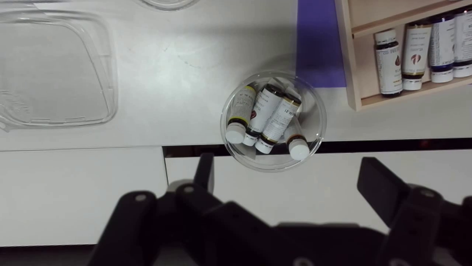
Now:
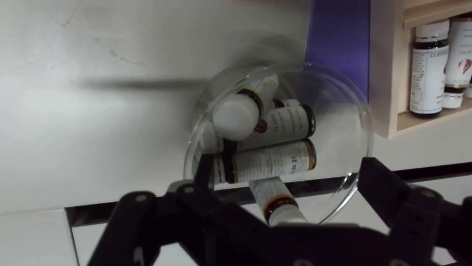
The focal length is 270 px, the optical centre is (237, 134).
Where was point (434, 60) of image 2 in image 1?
[387, 56]
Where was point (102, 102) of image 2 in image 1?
[181, 88]
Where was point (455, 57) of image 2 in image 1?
[408, 53]
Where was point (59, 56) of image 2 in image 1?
[162, 65]
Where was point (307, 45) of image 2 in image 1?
[296, 51]
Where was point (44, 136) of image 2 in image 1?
[154, 106]
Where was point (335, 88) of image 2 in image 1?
[320, 78]
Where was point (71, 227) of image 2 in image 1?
[165, 158]
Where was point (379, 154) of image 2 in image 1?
[365, 126]
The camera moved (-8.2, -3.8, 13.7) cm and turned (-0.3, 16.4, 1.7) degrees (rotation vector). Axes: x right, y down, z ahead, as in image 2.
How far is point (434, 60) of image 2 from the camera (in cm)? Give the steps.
In image 1: (387, 56)
Lens distortion: small
With the camera's turn undone = (387, 56) rotated by (0.3, -16.4, -1.7) degrees = (296, 60)
Parallax in x = 296 - 434 = -138 px
Pixels from centre = 296 - 237 = 59 px
Depth = (focal length * move right - pixels from centre * move ahead) / parallax = (270 * (-8.2) - 59 * 13.7) / (-138) = (-2214 - 808.3) / (-138) = -3022.3 / (-138) = 21.9 cm
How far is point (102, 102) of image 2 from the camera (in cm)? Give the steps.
In image 1: (181, 88)
Lens distortion: small
With the camera's turn undone = (181, 88) rotated by (0.3, -16.4, -1.7) degrees = (91, 84)
Parallax in y = 84 - 102 = -18 px
Pixels from centre = 84 - 134 = -50 px
Depth = (focal length * move down - pixels from centre * move ahead) / parallax = (270 * (-3.8) - (-50) * 13.7) / (-18) = (-1026 - (-685)) / (-18) = -341 / (-18) = 18.9 cm
